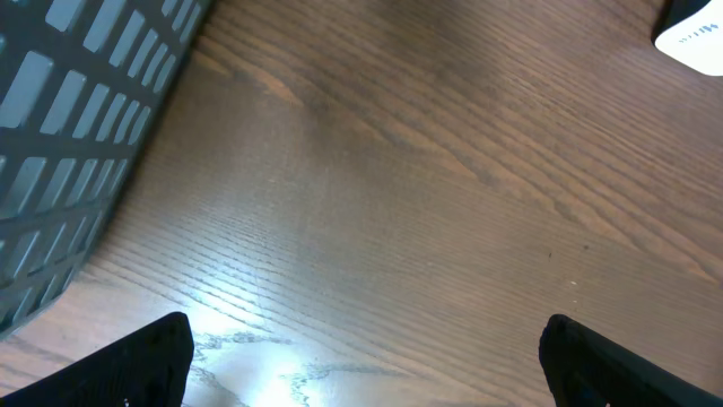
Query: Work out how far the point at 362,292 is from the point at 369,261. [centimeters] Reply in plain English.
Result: It comes to 2.7 centimeters.
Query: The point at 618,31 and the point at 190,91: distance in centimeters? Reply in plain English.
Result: I get 38.3 centimeters.
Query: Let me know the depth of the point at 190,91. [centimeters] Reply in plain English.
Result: Depth: 27.5 centimeters.
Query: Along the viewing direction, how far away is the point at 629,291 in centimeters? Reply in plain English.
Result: About 36.1 centimeters from the camera.
